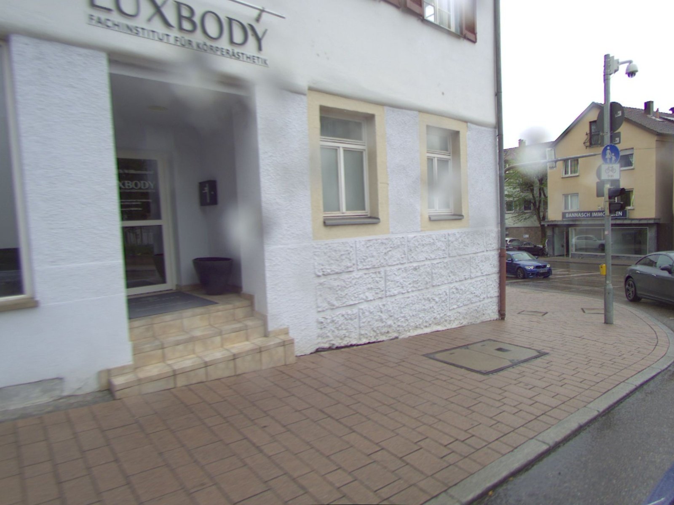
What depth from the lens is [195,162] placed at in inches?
253

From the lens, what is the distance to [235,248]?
579 cm

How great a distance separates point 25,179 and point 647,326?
31.3 ft

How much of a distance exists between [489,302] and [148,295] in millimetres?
5893

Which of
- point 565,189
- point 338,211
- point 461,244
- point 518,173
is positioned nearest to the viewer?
point 338,211

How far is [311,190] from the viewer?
5.32m

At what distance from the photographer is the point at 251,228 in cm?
513

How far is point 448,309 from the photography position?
7.17 metres

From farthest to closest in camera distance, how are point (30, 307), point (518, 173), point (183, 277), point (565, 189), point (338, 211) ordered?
point (518, 173) > point (565, 189) > point (183, 277) > point (338, 211) > point (30, 307)

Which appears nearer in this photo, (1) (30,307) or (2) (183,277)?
(1) (30,307)

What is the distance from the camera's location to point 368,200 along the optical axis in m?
6.18

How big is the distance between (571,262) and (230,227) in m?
29.3

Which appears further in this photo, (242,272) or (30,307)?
(242,272)

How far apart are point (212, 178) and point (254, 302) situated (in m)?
2.11

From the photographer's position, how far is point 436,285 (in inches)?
272

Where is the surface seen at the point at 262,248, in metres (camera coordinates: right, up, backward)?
(-0.88, 0.05, -4.97)

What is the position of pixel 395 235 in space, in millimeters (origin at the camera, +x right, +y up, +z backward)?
(879, 247, -6263)

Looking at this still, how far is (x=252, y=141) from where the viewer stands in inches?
195

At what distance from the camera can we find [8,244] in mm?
3556

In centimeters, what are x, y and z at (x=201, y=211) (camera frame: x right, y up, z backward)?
(-206, 60, -647)

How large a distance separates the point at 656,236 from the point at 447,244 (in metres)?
28.6

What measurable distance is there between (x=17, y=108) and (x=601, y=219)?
3506 centimetres

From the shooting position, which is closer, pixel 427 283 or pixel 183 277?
pixel 183 277
